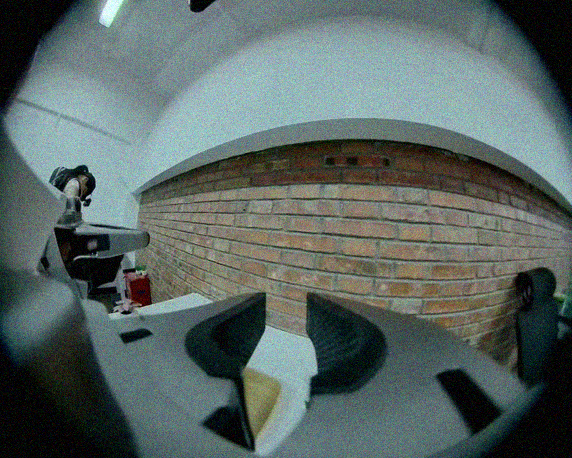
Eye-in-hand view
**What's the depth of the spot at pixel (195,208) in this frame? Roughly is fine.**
67 centimeters.

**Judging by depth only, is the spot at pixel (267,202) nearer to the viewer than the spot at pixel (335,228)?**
Nope.

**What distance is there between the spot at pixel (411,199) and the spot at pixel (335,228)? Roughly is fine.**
26 centimeters.

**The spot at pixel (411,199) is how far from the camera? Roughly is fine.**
32 centimeters.

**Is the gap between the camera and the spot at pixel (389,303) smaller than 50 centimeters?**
Yep.

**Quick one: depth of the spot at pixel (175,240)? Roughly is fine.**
72 centimeters.

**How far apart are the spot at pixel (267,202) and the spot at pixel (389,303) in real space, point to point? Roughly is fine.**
53 centimeters.

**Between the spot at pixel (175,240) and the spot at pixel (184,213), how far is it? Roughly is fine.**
19 centimeters.

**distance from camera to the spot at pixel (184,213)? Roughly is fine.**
71 centimeters.

